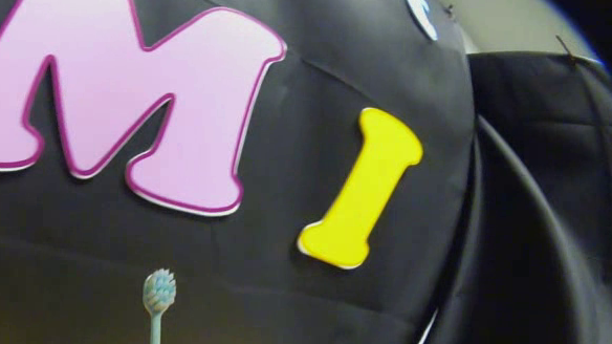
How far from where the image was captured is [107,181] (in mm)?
316

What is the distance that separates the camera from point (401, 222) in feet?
2.251

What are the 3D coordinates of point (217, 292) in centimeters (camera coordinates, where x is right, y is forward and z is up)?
(-11.8, 42.4, -18.8)

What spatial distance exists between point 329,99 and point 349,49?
130mm

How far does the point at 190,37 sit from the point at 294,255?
0.377 m

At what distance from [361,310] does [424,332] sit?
311 mm

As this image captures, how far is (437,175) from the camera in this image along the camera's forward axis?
0.779 m

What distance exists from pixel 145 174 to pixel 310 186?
25.0cm

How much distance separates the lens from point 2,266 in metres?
0.233

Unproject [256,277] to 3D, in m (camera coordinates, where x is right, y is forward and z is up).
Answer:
(-0.068, 0.462, -0.172)

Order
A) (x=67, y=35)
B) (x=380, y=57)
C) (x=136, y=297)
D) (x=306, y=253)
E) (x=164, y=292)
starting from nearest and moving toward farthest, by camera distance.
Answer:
(x=164, y=292)
(x=67, y=35)
(x=136, y=297)
(x=306, y=253)
(x=380, y=57)

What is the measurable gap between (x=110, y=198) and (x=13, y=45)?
0.751 ft

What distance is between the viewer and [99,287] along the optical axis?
1.026ft

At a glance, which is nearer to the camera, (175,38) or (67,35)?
(67,35)

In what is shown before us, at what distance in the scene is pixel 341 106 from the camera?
54.9 centimetres

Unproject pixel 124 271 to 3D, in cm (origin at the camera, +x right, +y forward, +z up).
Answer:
(-21.1, 33.4, -12.9)

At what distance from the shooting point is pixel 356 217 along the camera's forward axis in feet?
1.935

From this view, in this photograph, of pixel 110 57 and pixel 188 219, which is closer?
pixel 110 57

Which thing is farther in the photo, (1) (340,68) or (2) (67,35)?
(1) (340,68)

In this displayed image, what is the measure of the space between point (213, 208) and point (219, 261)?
86mm

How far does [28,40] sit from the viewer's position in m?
0.242

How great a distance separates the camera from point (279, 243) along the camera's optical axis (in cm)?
48.3

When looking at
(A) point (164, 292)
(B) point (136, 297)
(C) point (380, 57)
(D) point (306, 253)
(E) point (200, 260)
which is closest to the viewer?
(A) point (164, 292)
